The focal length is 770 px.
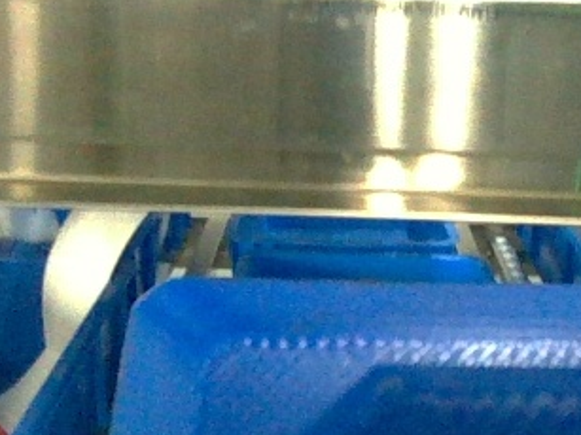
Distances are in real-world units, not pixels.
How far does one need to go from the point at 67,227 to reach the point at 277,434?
0.83m

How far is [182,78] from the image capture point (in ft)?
0.99

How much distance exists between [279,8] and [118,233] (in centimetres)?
65.3

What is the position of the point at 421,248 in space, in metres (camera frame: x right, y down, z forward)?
(0.170, 0.041, 0.989)

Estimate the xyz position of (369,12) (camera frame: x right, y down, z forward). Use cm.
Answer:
(3.0, -7.8, 28.9)

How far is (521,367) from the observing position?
76 millimetres

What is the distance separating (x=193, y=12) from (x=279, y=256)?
68.6 centimetres

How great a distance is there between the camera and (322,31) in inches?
11.48

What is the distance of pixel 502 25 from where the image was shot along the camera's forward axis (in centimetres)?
28.9

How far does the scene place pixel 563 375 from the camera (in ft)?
0.25

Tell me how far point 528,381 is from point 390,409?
0.01 m

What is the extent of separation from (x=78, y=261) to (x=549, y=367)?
2.884 feet

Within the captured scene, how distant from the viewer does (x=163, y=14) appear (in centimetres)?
29.1

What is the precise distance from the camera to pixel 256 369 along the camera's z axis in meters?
0.17

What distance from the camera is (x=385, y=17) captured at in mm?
290

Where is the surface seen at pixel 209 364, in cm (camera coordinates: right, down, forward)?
(-1.7, 3.2, 16.8)

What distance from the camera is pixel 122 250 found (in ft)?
2.93
